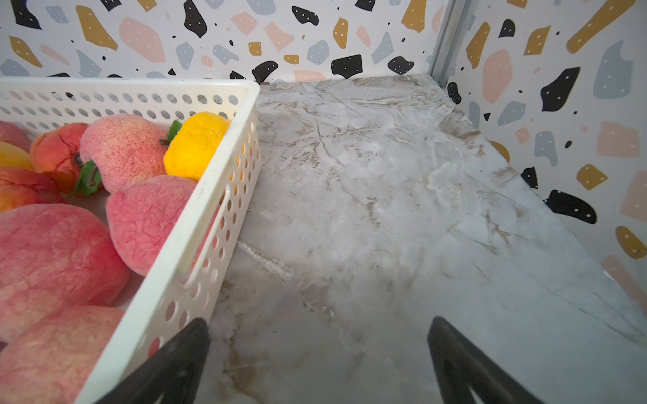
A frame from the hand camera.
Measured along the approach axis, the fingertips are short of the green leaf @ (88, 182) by 121 mm.
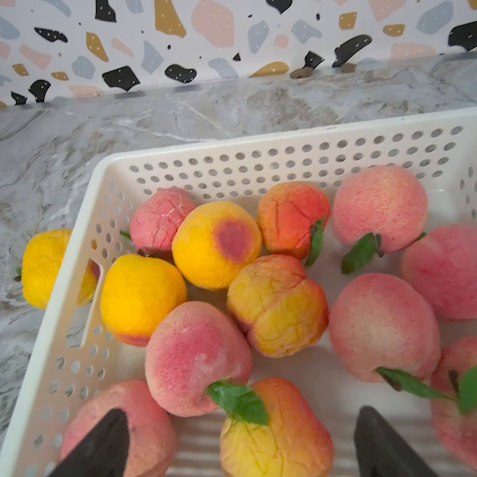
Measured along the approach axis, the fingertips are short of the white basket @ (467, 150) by 203 mm.
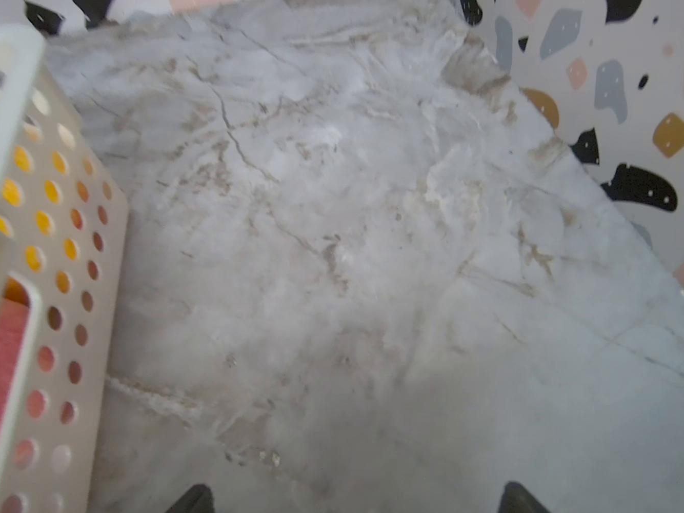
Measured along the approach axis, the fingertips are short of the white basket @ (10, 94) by 73 mm.
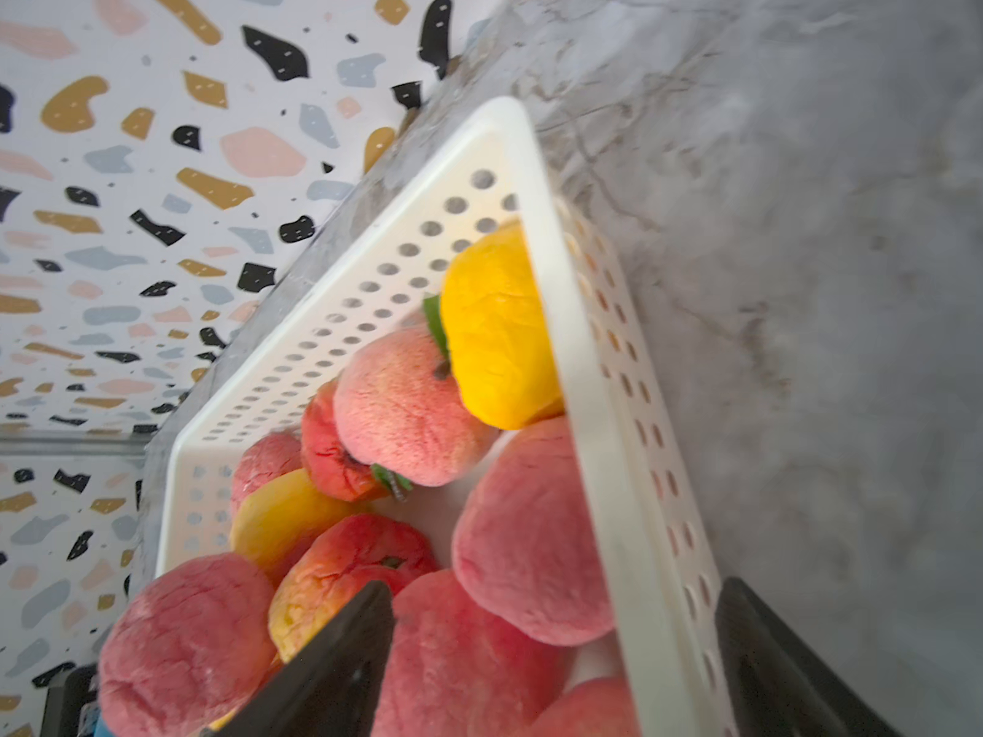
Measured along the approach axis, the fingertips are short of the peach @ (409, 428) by 71 mm.
